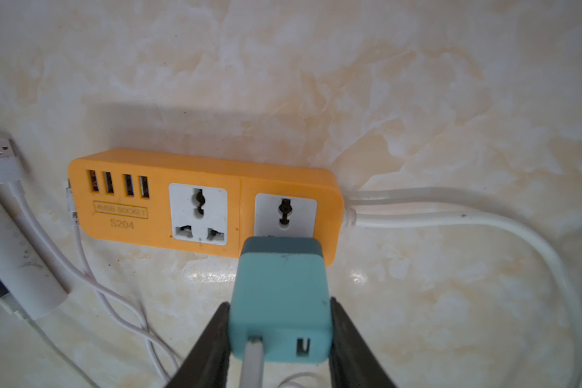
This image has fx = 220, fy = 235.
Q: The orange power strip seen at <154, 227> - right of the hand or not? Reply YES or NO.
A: NO
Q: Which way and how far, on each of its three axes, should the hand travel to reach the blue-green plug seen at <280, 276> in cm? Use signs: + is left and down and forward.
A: 0.0, -1.6, 0.7
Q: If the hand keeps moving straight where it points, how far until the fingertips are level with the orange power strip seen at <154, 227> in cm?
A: 4.6
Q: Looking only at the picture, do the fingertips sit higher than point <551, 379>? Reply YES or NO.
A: YES
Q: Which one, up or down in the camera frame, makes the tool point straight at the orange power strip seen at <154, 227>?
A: up
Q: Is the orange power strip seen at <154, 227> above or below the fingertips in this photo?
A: above
